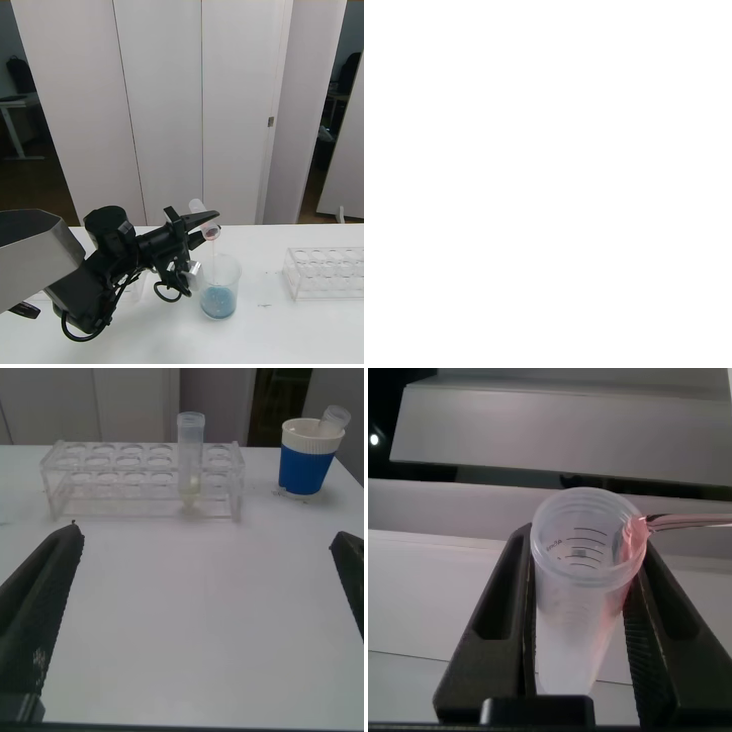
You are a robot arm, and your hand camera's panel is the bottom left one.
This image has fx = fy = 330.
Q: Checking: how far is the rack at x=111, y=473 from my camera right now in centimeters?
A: 39.4 centimeters.
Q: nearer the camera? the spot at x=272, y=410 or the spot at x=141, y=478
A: The spot at x=141, y=478.
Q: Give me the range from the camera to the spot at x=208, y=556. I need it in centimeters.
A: 35.8 centimeters.
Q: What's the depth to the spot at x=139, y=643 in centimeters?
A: 27.2 centimeters.
